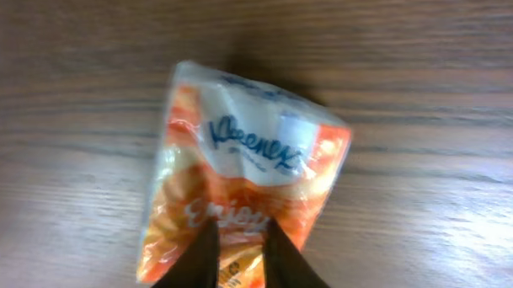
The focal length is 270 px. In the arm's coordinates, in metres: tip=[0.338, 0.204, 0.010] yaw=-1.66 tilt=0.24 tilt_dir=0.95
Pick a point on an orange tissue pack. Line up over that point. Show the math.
Orange tissue pack: at (253, 148)
Spot straight below the gripper: (240, 235)
Gap right in the image ≈ 0.004 m
Gap up in the image ≈ 0.034 m
Image right, in the arm's axes = (cos(yaw), sin(yaw)) = (cos(-1.66), sin(-1.66)) = (-0.089, -0.996)
Image up, in the arm's axes = (-sin(yaw), cos(yaw)) = (0.996, -0.089)
Move = gap right × image right + gap up × image up = 0.004 × (-0.089, -0.996) + 0.034 × (0.996, -0.089) = (0.034, -0.007) m
Goal = tip + move = (0.338, 0.204) + (0.034, -0.007) = (0.372, 0.197) m
Distance to move = √(0.034² + (-0.007)²) = 0.035 m
Lined up before the move (within 0.02 m)? 0.035 ≥ 0.02, so no
